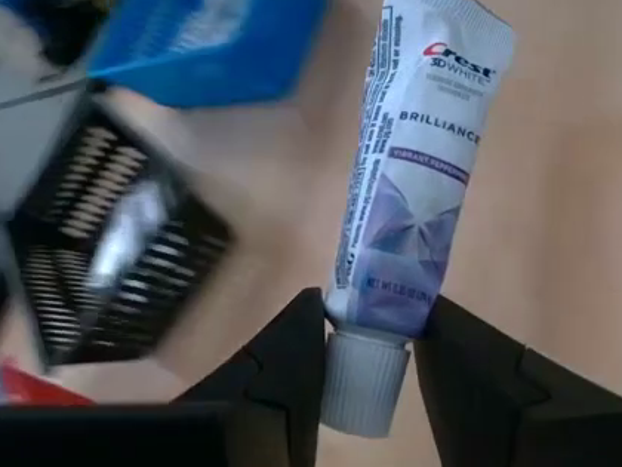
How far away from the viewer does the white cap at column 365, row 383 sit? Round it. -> 0.09 m
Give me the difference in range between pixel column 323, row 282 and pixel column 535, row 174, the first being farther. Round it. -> 0.04 m
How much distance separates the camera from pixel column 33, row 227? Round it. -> 0.33 m
